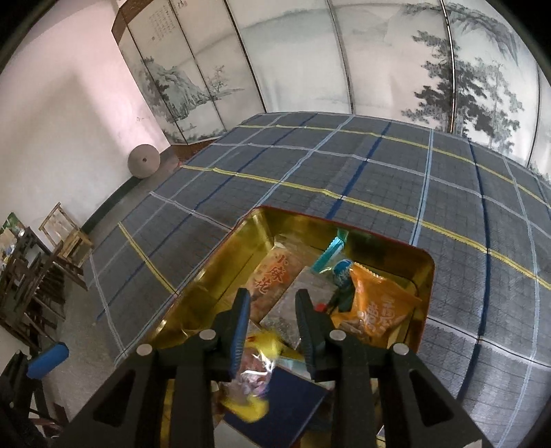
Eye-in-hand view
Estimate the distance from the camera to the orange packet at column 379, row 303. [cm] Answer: Approximately 13.5cm.
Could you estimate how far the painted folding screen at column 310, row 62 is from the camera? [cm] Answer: Approximately 73.3cm.
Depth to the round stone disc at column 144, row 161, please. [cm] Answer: Approximately 230.4cm.
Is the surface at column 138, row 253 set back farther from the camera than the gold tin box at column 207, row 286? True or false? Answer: True.
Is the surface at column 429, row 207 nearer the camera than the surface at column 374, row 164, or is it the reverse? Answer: The surface at column 429, row 207.
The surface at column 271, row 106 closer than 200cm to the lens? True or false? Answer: True.
